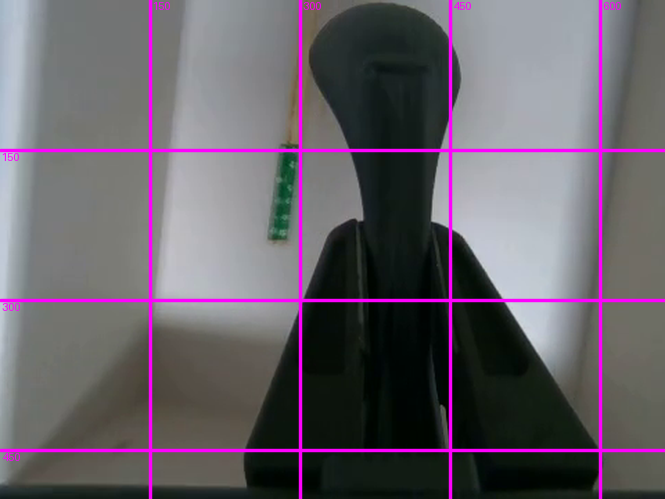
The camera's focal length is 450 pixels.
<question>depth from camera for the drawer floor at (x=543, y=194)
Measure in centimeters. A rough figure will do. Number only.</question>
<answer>34</answer>
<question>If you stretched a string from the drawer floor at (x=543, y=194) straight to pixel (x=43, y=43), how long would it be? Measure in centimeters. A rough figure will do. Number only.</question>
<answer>33</answer>
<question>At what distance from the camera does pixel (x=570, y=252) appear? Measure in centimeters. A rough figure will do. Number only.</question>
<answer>35</answer>
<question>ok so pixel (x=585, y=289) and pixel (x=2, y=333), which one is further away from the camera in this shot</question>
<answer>pixel (x=585, y=289)</answer>
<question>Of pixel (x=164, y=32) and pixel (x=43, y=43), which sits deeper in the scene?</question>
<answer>pixel (x=164, y=32)</answer>
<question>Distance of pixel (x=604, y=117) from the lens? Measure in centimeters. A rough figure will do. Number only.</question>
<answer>33</answer>
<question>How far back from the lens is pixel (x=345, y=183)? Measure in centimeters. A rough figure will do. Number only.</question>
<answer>36</answer>
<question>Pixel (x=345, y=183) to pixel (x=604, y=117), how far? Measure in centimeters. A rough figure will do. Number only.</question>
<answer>20</answer>
